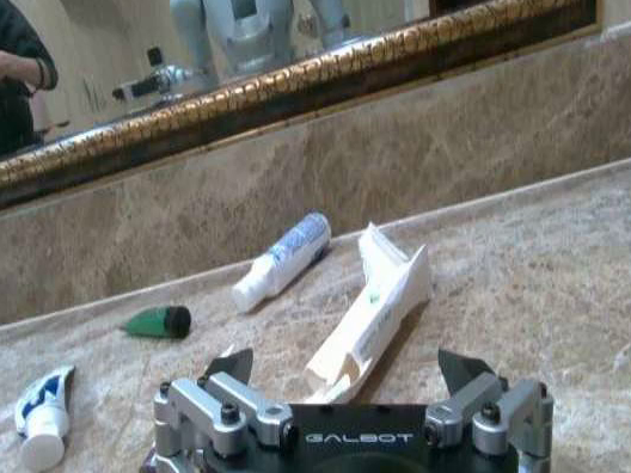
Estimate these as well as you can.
Comparing the spot at pixel (43,241) with the spot at pixel (24,62), the nearer to the camera is the spot at pixel (43,241).
The depth at the spot at pixel (289,448) is 12.1 cm.
The distance from the camera to the spot at pixel (295,452) is 12.1 cm.
Measured point to point, the spot at pixel (295,452) and the spot at pixel (43,241) are 59.6 cm apart.
